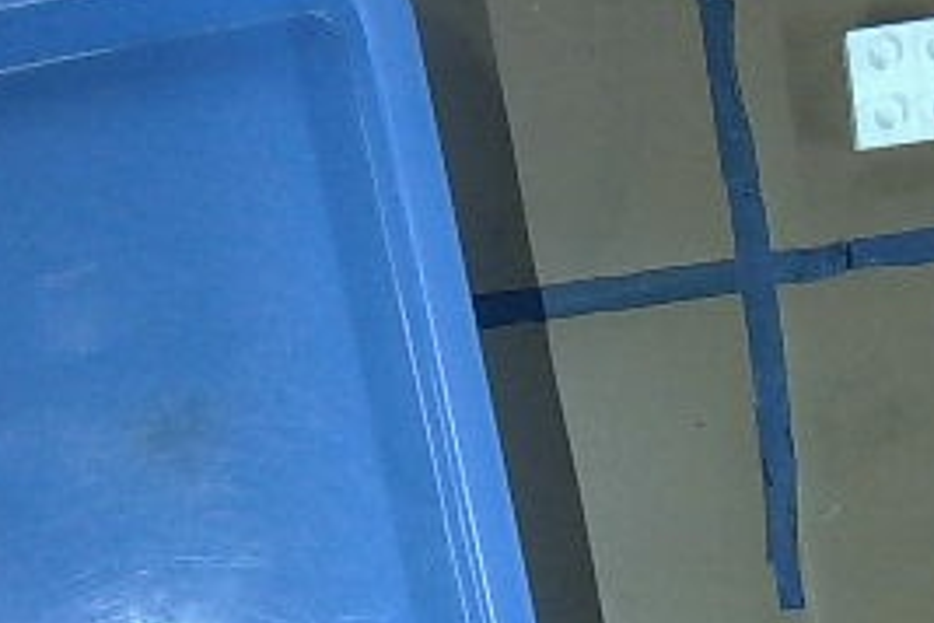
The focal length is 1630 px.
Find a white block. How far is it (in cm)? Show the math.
Position in the image: (911, 92)
Endpoints: (904, 23), (916, 142)
Size in the image = √((916 − 904)² + (142 − 23)²) = 120 px
Physical size ≈ 3.1 cm
Distance = focal length × physical size ÷ size in the image = 1630 × 3.1 ÷ 120 = 42.1 cm
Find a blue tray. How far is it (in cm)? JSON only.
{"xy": [26, 530], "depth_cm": 49.3}
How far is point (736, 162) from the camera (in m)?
0.46
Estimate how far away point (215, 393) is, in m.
0.48
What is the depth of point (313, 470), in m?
0.48
